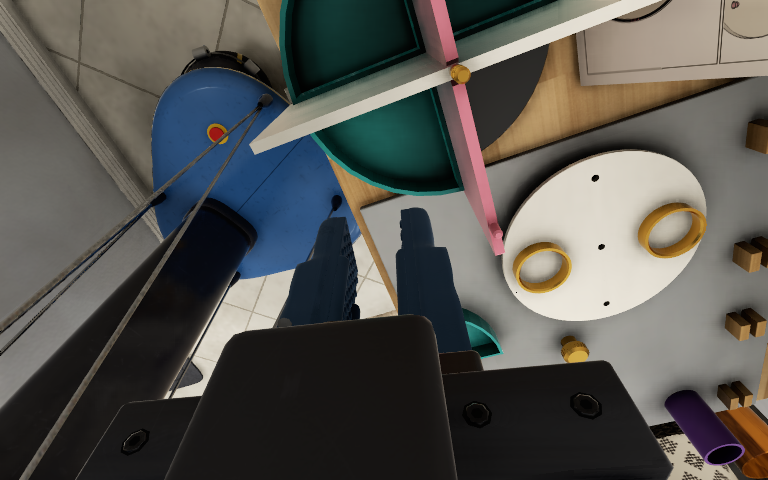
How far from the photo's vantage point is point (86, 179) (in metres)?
1.045

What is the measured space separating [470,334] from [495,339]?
0.030 meters

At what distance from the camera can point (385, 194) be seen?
0.370 meters

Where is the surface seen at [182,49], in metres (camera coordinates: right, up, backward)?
(-0.547, 0.517, -1.038)

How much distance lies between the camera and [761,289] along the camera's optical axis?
0.423m

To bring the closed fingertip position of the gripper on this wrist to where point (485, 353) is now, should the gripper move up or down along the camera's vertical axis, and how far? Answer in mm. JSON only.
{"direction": "down", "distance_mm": 131}

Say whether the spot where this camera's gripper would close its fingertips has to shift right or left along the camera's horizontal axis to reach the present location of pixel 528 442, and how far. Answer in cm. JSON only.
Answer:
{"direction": "right", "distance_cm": 2.5}

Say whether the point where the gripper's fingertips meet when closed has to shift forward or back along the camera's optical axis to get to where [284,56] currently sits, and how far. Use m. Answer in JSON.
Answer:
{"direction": "forward", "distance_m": 0.061}

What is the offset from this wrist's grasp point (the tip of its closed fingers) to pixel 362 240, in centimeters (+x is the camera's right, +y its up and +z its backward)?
(-7.3, -0.1, -118.4)

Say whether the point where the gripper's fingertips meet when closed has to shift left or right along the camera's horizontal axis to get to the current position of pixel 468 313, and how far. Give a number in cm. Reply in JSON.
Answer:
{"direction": "right", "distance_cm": 9.7}

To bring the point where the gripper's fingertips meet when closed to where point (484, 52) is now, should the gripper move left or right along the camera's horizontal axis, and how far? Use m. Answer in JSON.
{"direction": "right", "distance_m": 0.042}

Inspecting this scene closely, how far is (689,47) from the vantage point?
9.57 inches

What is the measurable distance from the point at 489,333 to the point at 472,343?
39mm

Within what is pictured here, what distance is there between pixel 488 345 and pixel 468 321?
2.41 inches

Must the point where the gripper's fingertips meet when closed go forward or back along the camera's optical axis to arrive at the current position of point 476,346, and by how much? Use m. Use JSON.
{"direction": "forward", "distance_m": 0.297}

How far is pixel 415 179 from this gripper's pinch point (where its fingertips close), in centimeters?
12.9

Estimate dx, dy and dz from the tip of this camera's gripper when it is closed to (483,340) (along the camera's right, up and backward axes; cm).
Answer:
(12.0, -11.8, -29.4)

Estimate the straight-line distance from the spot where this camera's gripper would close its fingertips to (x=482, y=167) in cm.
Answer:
6.0

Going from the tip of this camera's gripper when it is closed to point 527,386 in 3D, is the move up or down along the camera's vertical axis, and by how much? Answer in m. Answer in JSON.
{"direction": "down", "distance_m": 0.025}

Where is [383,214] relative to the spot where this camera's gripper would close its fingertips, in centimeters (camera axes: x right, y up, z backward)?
(0.2, 2.5, -21.4)
